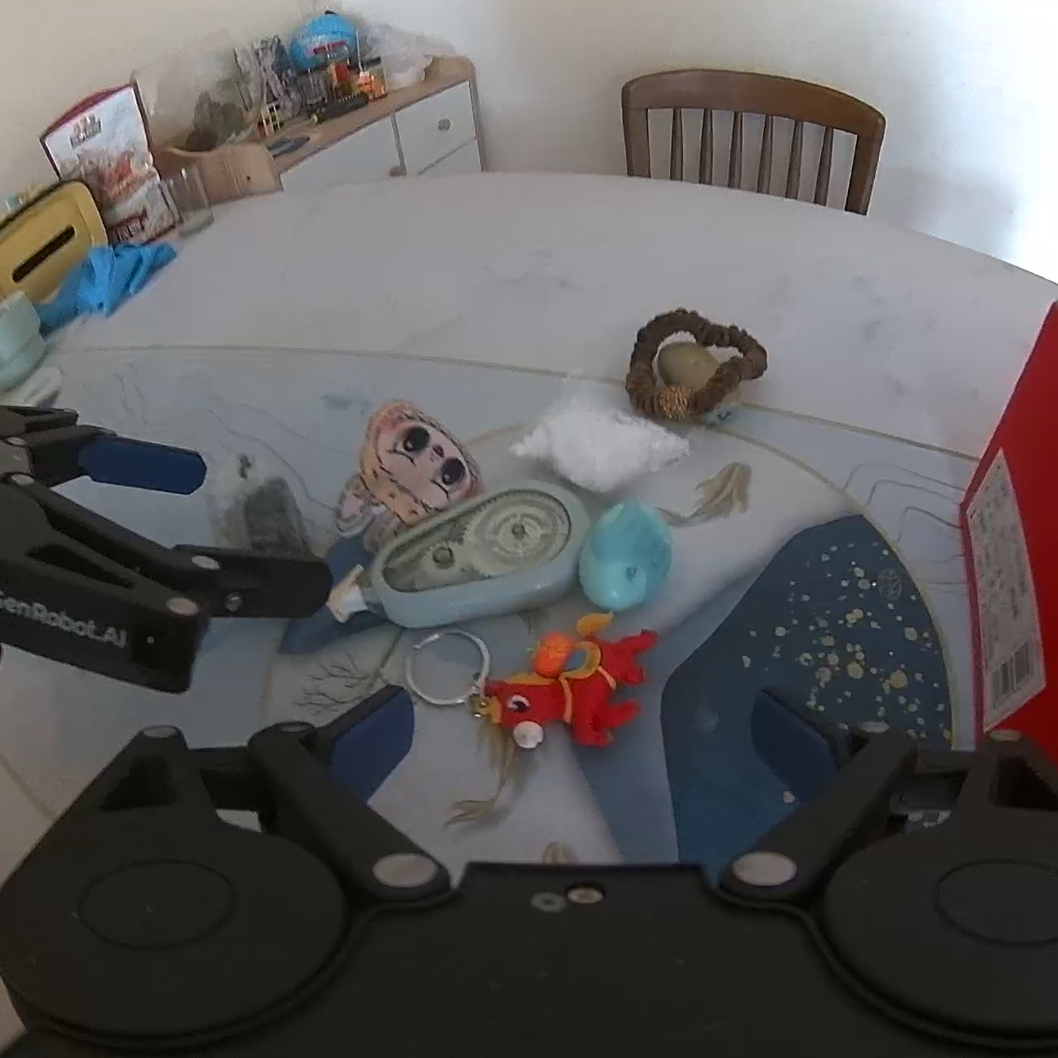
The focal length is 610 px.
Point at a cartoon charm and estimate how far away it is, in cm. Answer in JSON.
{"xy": [416, 470], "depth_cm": 21.8}
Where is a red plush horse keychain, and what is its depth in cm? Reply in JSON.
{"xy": [520, 705], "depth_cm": 18.5}
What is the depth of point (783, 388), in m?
0.282
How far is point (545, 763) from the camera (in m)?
0.182
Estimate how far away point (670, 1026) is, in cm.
3.7
